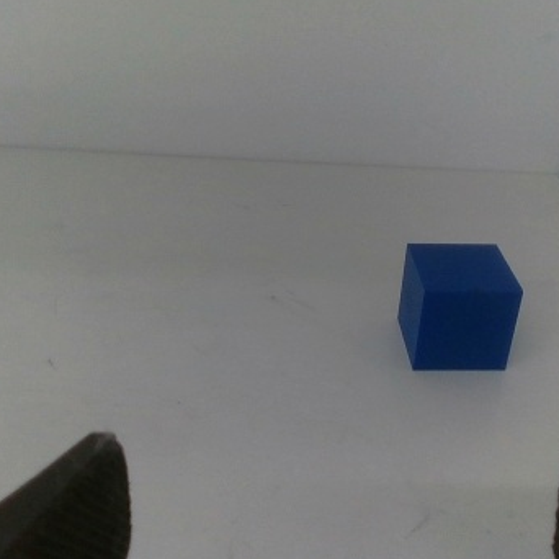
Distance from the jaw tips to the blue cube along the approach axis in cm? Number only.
25.1
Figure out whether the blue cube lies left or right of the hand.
right
